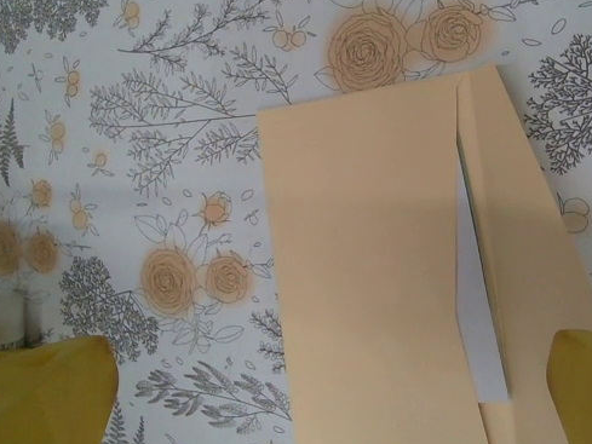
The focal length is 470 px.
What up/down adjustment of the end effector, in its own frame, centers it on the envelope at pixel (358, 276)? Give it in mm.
In the gripper's own frame, the vertical correction needed to align with the envelope at pixel (358, 276) is 71 mm down.
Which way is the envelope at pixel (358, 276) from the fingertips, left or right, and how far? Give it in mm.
The left-right offset of the envelope at pixel (358, 276) with respect to the end effector is 16 mm right.
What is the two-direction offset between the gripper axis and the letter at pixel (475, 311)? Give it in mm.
To line the gripper up with the letter at pixel (475, 311) in its own frame, it should move 67 mm right and 74 mm down.
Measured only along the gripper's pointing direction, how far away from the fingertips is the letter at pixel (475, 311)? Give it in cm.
Ignoring sideways offset, the letter at pixel (475, 311) is ahead of the fingertips along the approach axis by 9.8 cm.
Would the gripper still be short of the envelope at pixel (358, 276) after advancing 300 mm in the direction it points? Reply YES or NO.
NO.
